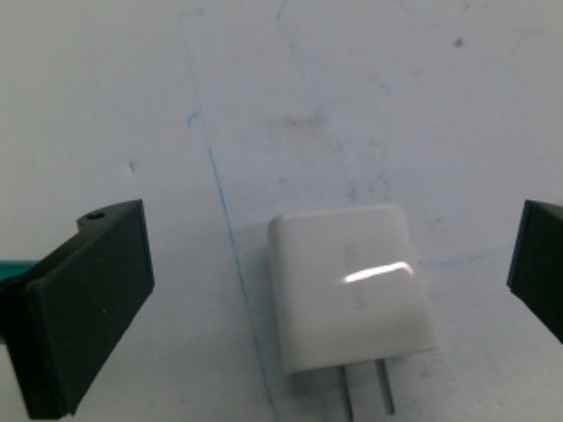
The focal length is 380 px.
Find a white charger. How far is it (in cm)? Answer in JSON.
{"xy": [354, 319], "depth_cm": 11.0}
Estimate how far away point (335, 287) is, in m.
0.113
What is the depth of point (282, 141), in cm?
17.0
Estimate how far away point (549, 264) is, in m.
0.086
